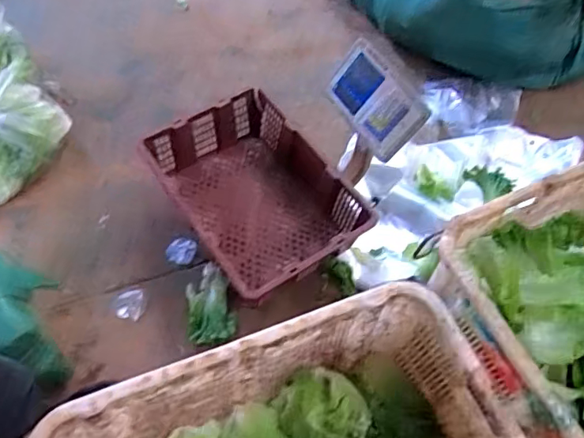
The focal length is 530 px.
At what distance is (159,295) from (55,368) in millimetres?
309

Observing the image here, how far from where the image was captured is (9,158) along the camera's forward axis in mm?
1385

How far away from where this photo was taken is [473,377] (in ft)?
2.82

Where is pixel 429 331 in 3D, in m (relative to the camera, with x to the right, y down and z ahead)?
(0.251, 0.206, 0.968)

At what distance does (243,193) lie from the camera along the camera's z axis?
1.35 meters

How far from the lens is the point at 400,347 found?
3.532 feet

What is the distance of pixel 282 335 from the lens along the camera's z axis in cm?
86.1

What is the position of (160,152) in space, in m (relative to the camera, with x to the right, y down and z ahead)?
(-0.316, -0.161, 1.282)

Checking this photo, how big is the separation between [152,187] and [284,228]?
15.42 inches

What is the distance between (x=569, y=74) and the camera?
76.72 inches

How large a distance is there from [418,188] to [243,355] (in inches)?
30.84

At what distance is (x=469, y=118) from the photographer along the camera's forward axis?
5.519 ft

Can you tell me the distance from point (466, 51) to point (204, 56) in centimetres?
90.4

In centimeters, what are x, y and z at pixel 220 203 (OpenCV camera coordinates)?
(-18.1, -3.9, 133.4)

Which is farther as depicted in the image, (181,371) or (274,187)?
(274,187)

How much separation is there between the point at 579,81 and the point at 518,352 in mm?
1431

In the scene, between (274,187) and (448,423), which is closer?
(448,423)

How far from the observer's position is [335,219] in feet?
4.23

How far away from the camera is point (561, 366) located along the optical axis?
105.5cm

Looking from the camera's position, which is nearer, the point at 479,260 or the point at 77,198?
the point at 479,260

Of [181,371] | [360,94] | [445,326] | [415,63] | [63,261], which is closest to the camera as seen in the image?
[181,371]

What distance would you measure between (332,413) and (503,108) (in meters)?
1.25

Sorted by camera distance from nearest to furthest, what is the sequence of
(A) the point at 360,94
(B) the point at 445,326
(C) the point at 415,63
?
1. (B) the point at 445,326
2. (A) the point at 360,94
3. (C) the point at 415,63
